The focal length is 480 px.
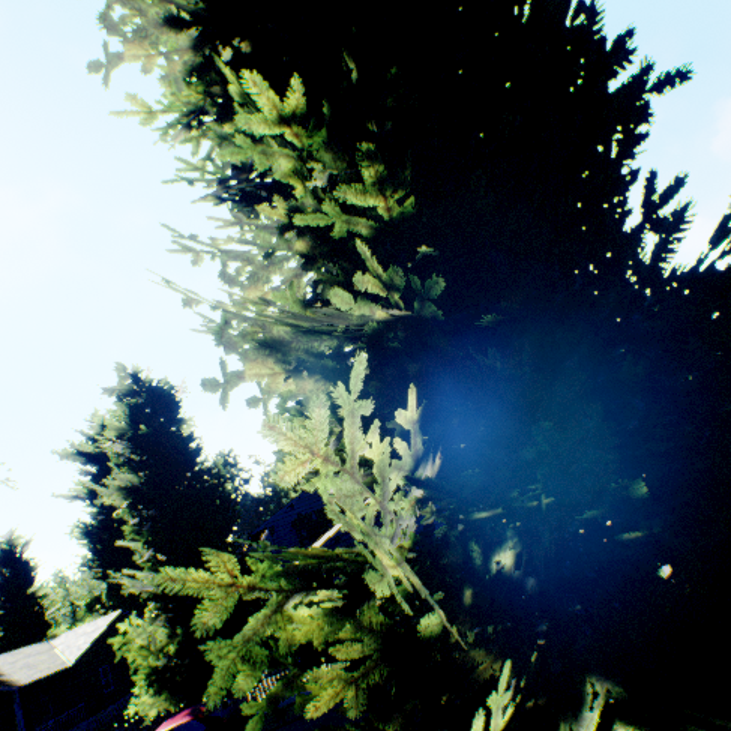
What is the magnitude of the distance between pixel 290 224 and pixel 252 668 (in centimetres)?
432

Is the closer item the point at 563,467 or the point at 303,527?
the point at 563,467

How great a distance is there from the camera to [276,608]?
3298 mm

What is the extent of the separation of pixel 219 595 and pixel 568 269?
4.07 meters

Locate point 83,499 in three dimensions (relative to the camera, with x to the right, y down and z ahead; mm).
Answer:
(-26393, 12646, 44680)

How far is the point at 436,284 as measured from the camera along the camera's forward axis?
3.20 meters

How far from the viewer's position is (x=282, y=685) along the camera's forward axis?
440 cm

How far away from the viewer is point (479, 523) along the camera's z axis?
3519mm

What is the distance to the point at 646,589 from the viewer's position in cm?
315

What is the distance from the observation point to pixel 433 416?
4249mm

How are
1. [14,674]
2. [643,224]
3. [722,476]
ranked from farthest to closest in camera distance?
[14,674]
[643,224]
[722,476]

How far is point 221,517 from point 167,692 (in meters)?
7.15

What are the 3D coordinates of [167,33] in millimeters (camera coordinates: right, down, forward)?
(-2198, -3663, 5722)

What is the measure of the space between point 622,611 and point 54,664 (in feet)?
116

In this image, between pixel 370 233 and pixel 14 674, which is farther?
pixel 14 674

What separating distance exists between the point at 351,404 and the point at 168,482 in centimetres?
2047

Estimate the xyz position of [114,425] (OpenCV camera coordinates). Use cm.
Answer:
(-1090, 269, 2101)

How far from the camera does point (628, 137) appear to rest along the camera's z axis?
13.6 ft

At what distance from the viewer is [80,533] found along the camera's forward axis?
43524 mm

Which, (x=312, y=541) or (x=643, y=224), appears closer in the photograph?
(x=643, y=224)

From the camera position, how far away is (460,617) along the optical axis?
3670 millimetres

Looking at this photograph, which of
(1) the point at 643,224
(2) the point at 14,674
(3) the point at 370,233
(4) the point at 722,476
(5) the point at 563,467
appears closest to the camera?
(4) the point at 722,476

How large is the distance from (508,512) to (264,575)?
9.86ft
